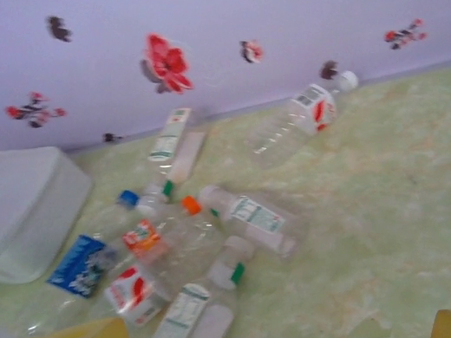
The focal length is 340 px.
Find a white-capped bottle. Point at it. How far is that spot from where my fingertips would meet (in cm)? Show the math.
Where the fingertips would meet: at (279, 331), depth ≈ 9.3 cm
White-capped bottle: at (311, 111), depth ≈ 52.3 cm
Ahead = object depth - fingertip depth = 52.3 - 9.3 = 43.0 cm
Right of the fingertips ≈ 5.8 cm
Down from the fingertips ≈ -17.2 cm
Straight-line distance = √(ahead² + right² + down²) = √(43.0² + 5.8² + (-17.2)²) = 46.7 cm
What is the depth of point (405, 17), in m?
0.551
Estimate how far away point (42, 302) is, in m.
0.511
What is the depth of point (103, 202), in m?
0.606
